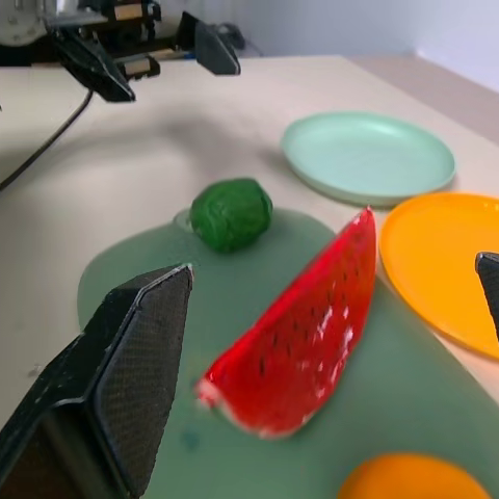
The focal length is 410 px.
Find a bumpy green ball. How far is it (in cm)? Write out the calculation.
Location: (232, 212)
Opposite edges: (203, 241), (259, 185)
Size in the image = √((259 - 203)² + (241 - 185)²) = 79 px
Physical size ≈ 6.4 cm
Distance = focal length · physical size / size in the image = 410 · 6.4 / 79 = 33.2 cm
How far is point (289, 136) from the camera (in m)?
0.485
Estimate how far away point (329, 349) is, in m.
0.237
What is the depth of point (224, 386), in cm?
17.1
